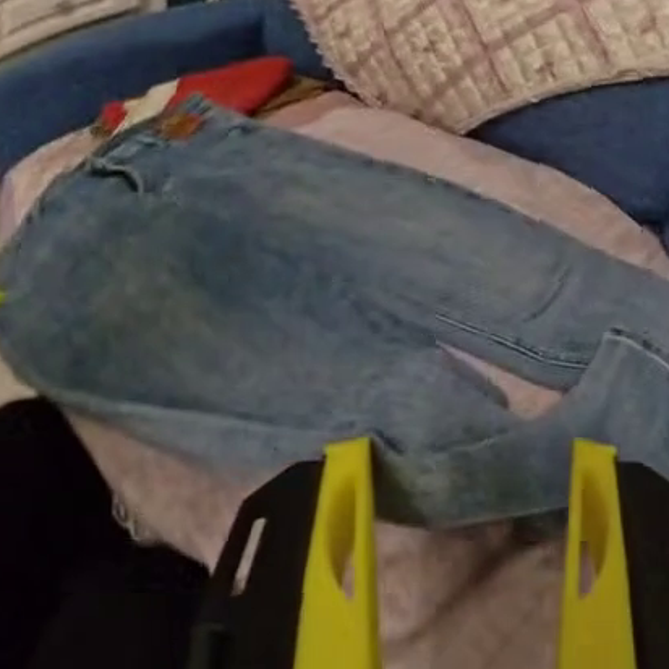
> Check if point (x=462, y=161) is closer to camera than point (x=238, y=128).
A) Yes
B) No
A
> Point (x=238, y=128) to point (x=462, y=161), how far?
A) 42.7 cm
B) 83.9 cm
A
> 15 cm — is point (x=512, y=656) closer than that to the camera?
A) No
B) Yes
A
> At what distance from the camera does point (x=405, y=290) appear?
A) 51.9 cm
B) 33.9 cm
A
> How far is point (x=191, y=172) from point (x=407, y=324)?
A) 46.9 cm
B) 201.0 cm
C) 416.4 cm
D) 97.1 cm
A
